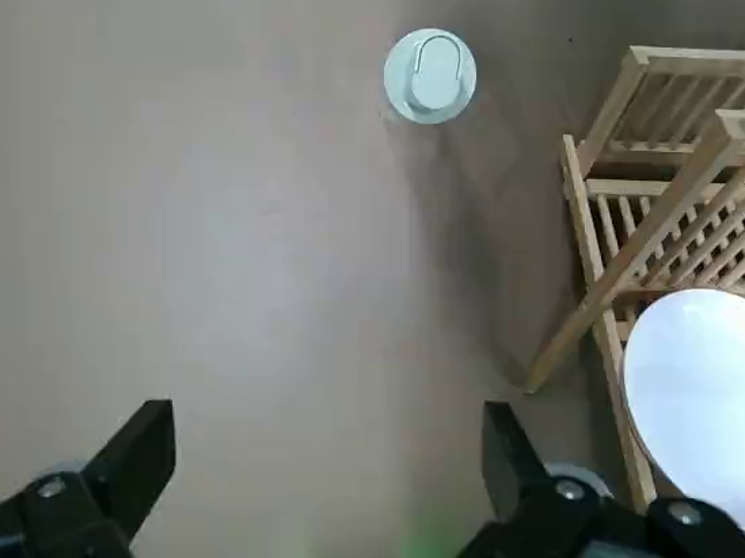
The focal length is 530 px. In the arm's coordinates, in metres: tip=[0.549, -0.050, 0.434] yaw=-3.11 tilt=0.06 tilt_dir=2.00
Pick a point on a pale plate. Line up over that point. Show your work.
Pale plate: pixel (710, 407)
Where the gripper would land: (349, 215)
Error right in the picture ≈ 0.297 m
Error up in the picture ≈ -0.137 m
Picture right, in the arm's axes = (cos(yaw), sin(yaw)) = (cos(-3.11), sin(-3.11)) = (-1.000, -0.032)
Picture up, in the arm's axes = (-sin(yaw), cos(yaw)) = (0.032, -1.000)
Move = error right × picture right + error up × picture up = 0.297 × (-1.000, -0.032) + (-0.137) × (0.032, -1.000) = (-0.301, 0.127) m
Goal = tip + move = (0.549, -0.050) + (-0.301, 0.127) = (0.248, 0.077) m
Distance to move = √((-0.301)² + 0.127²) = 0.327 m
Lined up before moving (within 0.02 m)? 0.327 ≥ 0.02, so no
